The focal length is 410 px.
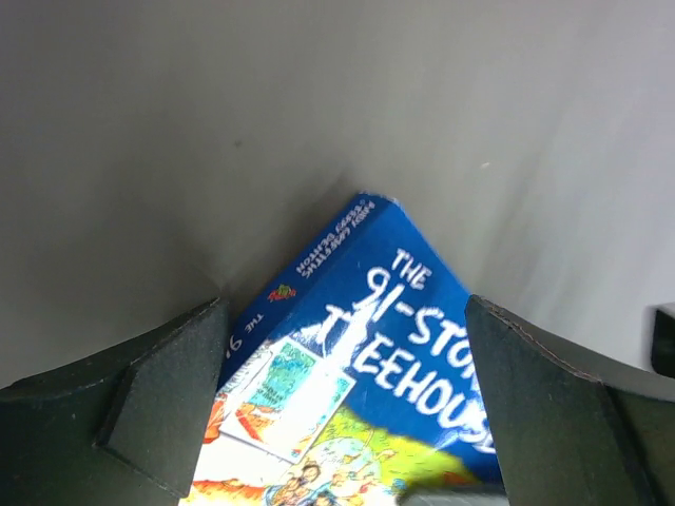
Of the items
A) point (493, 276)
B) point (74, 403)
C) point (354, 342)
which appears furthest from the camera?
point (493, 276)

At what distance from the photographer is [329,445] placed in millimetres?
151

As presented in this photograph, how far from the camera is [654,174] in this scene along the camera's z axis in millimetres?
335

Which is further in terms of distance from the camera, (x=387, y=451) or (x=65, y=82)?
(x=387, y=451)

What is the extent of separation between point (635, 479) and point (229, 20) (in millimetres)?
141

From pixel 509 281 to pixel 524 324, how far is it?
0.15 m

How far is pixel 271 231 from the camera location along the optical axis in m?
0.15

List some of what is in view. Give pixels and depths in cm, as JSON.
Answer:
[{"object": "cover", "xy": [390, 357], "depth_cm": 15.2}]

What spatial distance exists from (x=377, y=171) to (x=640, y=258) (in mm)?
335

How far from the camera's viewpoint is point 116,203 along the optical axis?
116 mm

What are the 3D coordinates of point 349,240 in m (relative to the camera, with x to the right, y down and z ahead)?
(0.002, -0.004, 0.137)

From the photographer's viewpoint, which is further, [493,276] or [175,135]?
[493,276]

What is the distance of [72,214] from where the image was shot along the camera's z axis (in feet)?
0.36

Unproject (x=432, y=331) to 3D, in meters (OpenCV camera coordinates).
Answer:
(0.034, 0.030, 0.157)

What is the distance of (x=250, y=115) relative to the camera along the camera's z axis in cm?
13.1

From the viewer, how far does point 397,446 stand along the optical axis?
16.5cm

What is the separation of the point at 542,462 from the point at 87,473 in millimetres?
91

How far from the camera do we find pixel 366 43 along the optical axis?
147 millimetres
